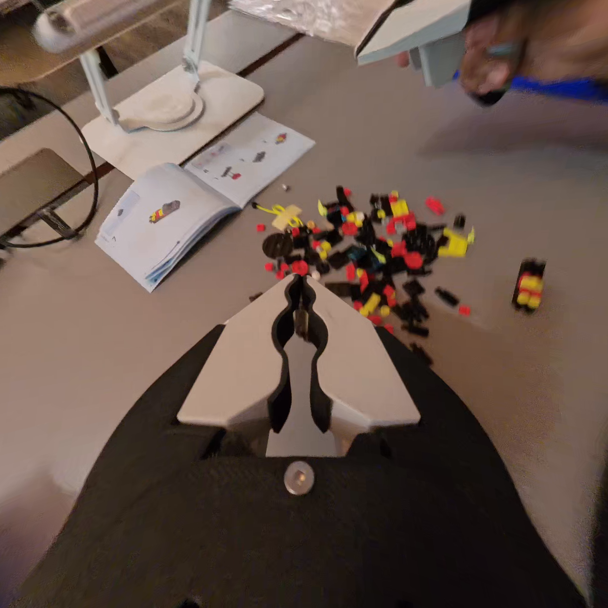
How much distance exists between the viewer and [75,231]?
0.923 feet

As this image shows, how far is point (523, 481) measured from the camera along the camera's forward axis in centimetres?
17.8

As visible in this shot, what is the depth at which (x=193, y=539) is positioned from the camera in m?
0.043

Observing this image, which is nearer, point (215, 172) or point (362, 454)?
point (362, 454)

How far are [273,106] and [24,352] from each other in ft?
1.329

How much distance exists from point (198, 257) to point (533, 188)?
36.8 cm

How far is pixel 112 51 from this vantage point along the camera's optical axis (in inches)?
69.91

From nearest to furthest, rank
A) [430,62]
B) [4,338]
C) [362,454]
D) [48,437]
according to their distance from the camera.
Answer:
[362,454]
[430,62]
[48,437]
[4,338]

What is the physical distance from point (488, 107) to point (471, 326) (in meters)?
0.309

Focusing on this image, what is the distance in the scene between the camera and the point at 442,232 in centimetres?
25.9

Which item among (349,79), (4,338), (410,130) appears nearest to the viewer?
(4,338)

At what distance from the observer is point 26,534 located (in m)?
0.184

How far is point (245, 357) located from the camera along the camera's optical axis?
0.082 m

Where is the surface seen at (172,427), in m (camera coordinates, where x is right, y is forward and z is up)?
(-0.032, 0.063, -0.030)

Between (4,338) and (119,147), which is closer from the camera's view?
(4,338)

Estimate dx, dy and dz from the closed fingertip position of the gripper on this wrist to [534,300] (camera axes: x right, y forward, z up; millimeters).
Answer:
(198, 66, -11)

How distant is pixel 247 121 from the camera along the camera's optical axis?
1.134 ft

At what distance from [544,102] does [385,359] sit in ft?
1.534

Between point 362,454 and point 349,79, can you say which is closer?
point 362,454

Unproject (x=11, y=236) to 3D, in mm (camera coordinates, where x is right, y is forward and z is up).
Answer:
(-336, 294, 78)

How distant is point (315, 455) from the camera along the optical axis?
0.630 feet

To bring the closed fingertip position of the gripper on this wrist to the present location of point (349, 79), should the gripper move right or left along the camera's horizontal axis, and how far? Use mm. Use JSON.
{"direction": "right", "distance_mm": 66}

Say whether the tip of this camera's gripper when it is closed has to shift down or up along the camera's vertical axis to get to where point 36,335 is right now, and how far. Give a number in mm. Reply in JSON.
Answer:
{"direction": "down", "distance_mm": 44}

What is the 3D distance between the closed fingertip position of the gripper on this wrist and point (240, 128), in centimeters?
30.3

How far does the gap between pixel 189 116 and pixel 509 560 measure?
461 mm

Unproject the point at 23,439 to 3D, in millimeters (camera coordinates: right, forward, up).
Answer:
(-229, 209, -111)
